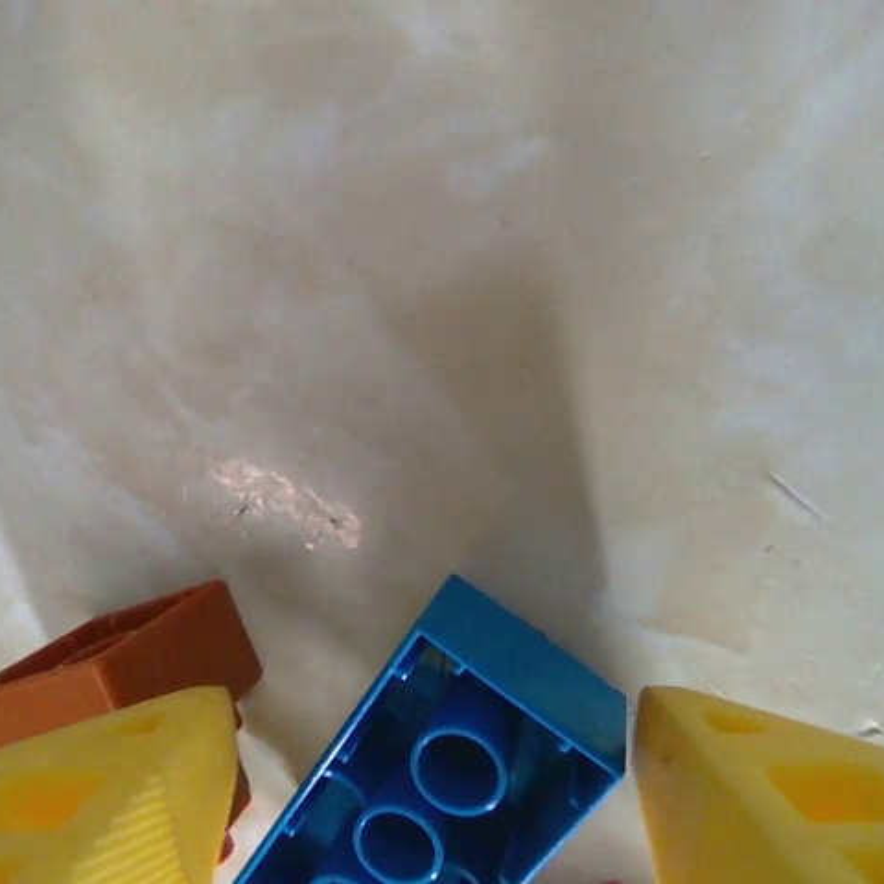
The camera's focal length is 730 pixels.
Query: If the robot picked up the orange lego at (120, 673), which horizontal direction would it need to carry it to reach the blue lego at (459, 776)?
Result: right
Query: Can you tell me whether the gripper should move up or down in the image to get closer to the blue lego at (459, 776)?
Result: down
